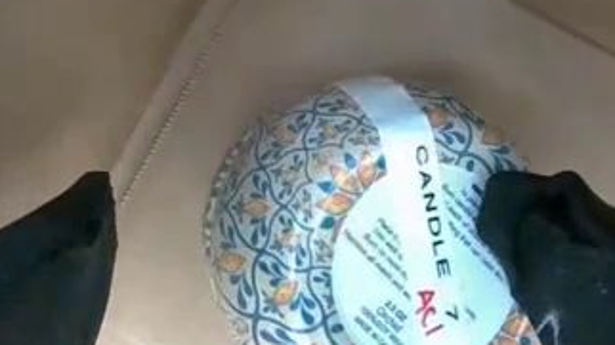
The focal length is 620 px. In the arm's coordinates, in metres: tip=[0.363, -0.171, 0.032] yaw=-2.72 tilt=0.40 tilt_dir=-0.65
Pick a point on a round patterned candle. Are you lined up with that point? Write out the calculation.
Round patterned candle: at (367, 244)
Spot straight below the gripper: (325, 208)
Offset right in the image ≈ 0.007 m
Offset up in the image ≈ -0.006 m
Image right, in the arm's axes = (cos(yaw), sin(yaw)) = (cos(-2.72), sin(-2.72)) = (-0.912, -0.409)
Image up, in the arm's axes = (-sin(yaw), cos(yaw)) = (0.409, -0.912)
Move = offset right × image right + offset up × image up = 0.007 × (-0.912, -0.409) + (-0.006) × (0.409, -0.912) = (-0.009, 0.003) m
Goal = tip + move = (0.363, -0.171) + (-0.009, 0.003) = (0.354, -0.168) m
Length of the move = √((-0.009)² + 0.003²) = 0.009 m
Lined up (within 0.02 m)? 0.009 < 0.02, so yes
